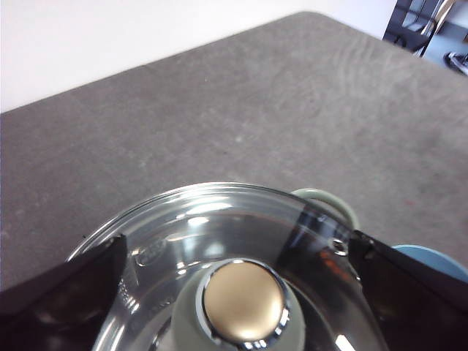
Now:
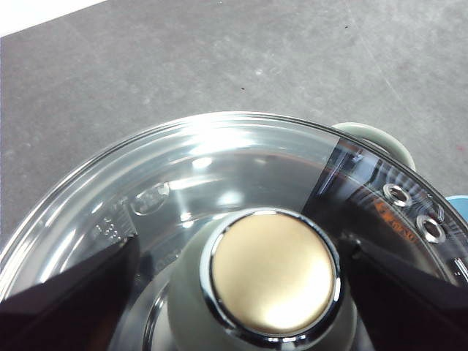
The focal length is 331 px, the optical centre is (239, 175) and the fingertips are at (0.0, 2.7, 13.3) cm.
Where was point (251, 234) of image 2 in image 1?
[229, 277]
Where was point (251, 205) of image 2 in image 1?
[231, 255]
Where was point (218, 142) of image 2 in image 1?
[205, 205]
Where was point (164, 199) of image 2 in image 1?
[161, 252]
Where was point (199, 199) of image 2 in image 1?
[191, 251]
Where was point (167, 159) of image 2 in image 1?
[165, 220]
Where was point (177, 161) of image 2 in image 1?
[172, 221]
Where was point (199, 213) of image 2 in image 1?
[190, 262]
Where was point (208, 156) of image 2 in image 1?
[197, 217]
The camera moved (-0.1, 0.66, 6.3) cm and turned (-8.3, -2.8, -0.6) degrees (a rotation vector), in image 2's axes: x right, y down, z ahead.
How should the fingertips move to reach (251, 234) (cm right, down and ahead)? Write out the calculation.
In image 1: (229, 277)
Lens distortion: small
Corrected for the turn = (229, 277) rotated by (8.3, 2.8, 0.6) degrees = (244, 226)
Disparity in y = 226 - 234 = -8 px, too small to triangulate
Depth by eye ~ 11.3 cm
Right of the camera = (x - centre x) * depth / focal length = (251 - 239) * 11.3 / 331 = 0.4 cm
Down from the camera = (y - centre y) * depth / focal length = (234 - 175) * 11.3 / 331 = 2.0 cm
Offset = (right, down, depth) - fingertips = (0.4, 2.0, 11.3) - (0.0, 2.7, 13.3) = (0.4, -0.7, -2.0) cm
Between the fingers? maybe
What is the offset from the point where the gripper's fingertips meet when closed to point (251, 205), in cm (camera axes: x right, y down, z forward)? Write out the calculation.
In image 1: (231, 255)
Lens distortion: small
Corrected for the turn = (231, 255) rotated by (8.3, 2.8, 0.6) degrees = (247, 206)
Disparity in x = 247 - 251 = -4 px, too small to triangulate
Depth by eye ~ 21.8 cm
Right of the camera = (x - centre x) * depth / focal length = (251 - 239) * 21.8 / 331 = 0.8 cm
Down from the camera = (y - centre y) * depth / focal length = (205 - 175) * 21.8 / 331 = 2.0 cm
Offset = (right, down, depth) - fingertips = (0.8, 2.0, 21.8) - (0.0, 2.7, 13.3) = (0.8, -0.7, 8.5) cm
Between the fingers? no
